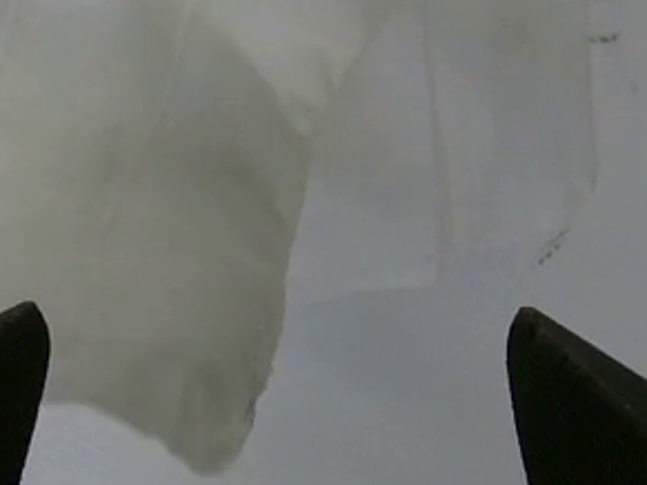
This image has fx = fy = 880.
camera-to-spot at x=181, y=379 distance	0.298 m.
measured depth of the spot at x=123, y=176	0.251 m.
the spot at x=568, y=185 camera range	0.289 m.
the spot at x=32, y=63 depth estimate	0.226 m.
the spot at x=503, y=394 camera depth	0.340 m.
